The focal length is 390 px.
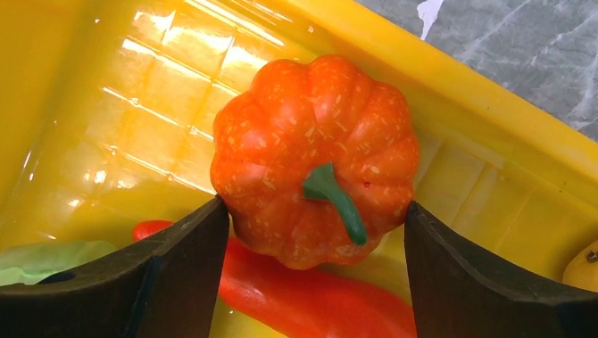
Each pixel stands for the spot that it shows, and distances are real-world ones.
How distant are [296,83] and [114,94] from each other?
0.098m

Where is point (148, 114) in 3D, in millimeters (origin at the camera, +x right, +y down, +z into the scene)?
(-68, -25, 182)

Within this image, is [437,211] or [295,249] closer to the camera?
[295,249]

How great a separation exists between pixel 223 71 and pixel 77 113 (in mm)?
69

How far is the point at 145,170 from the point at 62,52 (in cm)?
6.0

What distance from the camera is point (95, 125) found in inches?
7.22

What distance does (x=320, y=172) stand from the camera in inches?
5.00

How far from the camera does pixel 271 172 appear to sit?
126 millimetres

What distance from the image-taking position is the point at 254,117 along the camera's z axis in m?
0.128

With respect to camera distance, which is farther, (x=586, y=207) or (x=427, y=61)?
(x=586, y=207)

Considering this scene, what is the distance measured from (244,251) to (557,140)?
5.06 inches

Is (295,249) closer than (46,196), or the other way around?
(295,249)

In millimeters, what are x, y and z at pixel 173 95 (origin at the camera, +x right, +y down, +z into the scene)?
(-57, -33, 181)

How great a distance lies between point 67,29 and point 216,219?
10.3 centimetres

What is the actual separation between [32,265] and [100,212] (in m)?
0.047

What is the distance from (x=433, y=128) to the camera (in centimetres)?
18.2

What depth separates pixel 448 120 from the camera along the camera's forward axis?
170mm

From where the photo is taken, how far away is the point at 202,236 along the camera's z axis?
0.387ft

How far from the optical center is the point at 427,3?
0.173 meters

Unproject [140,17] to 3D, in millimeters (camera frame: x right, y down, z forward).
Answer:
(-69, -67, 173)

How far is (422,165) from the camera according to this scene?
18.7cm

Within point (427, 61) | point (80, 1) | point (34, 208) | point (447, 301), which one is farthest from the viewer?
point (34, 208)

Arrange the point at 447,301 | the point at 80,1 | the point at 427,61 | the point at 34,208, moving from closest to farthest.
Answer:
the point at 447,301, the point at 427,61, the point at 80,1, the point at 34,208
